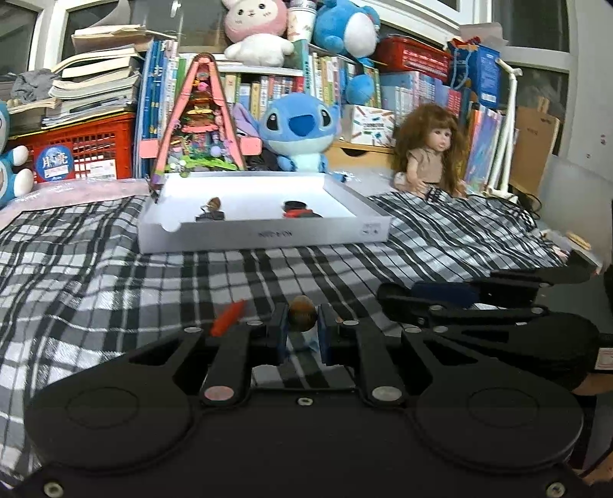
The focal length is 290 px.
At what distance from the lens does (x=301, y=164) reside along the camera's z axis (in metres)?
0.53

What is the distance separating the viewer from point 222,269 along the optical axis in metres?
0.26

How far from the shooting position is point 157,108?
47.4 centimetres

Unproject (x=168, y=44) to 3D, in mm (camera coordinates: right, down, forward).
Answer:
(-269, -390, 420)

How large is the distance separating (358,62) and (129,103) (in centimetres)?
54.2

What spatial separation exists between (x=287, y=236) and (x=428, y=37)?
36.85 inches

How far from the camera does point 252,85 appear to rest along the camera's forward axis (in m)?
0.56

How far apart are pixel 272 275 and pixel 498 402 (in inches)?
9.08

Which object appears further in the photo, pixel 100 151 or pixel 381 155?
pixel 381 155

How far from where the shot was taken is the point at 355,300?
0.25 meters

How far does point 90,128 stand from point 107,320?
0.46 metres

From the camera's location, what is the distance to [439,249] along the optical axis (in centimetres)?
36.2

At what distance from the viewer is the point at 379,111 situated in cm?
64.0

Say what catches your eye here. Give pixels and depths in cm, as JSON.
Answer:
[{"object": "brown nut", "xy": [302, 315], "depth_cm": 14.0}]

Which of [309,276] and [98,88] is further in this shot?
[98,88]

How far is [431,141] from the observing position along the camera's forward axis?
585 mm

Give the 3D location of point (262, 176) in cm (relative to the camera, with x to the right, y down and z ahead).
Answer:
(-7.5, -11.6, 49.8)

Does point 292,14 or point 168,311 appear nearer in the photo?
point 168,311
